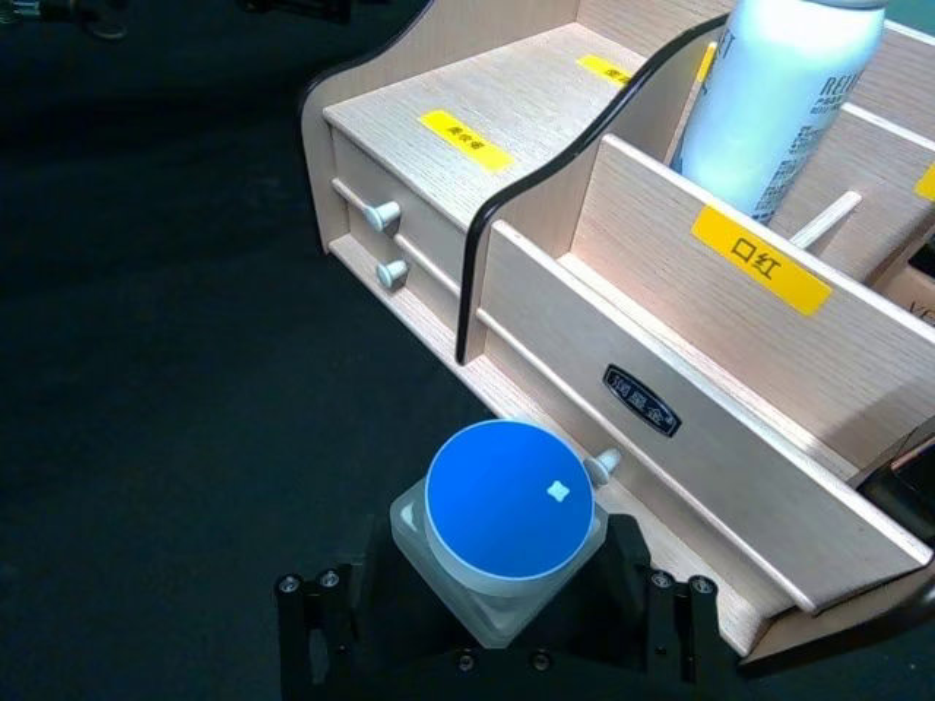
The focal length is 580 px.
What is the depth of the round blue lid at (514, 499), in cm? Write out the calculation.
Physical size ~ 5.2 cm
Edge pixels: (425, 499), (592, 499)
Size in pixels = 592 - 425 = 167 px
Depth = focal length * physical size / size in pixels = 580 * 5.2 / 167 = 18.1 cm
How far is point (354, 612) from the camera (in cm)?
13.1
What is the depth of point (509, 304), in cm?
22.4
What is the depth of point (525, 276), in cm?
20.7
